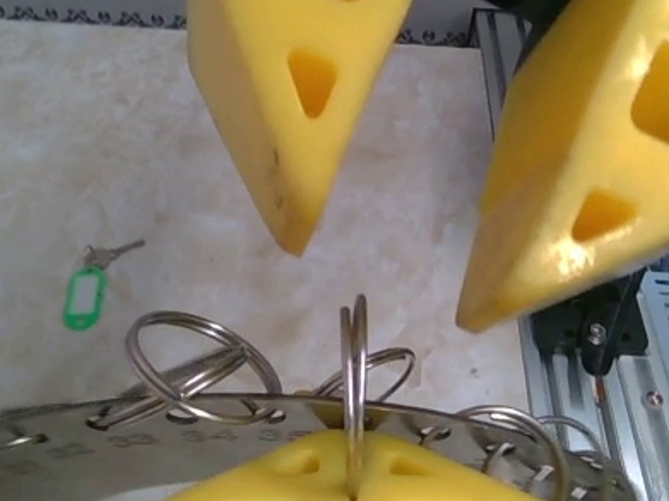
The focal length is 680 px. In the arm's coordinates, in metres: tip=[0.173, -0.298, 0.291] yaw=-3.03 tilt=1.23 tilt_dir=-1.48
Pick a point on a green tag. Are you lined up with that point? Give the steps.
Green tag: at (86, 296)
Going straight down, the gripper lands at: (353, 468)
Offset right in the image ≈ -0.167 m
Offset up in the image ≈ 0.237 m
Image right, in the arm's axes = (cos(yaw), sin(yaw)) = (cos(-3.03), sin(-3.03)) = (-0.994, -0.111)
Image up, in the arm's axes = (-sin(yaw), cos(yaw)) = (0.111, -0.994)
Move = offset right × image right + offset up × image up = -0.167 × (-0.994, -0.111) + 0.237 × (0.111, -0.994) = (0.192, -0.217) m
Goal = tip + move = (0.173, -0.298) + (0.192, -0.217) = (0.365, -0.515) m
Distance to move = √(0.192² + (-0.217)²) = 0.290 m
Lined up (within 0.02 m)? 0.290 ≥ 0.02, so no
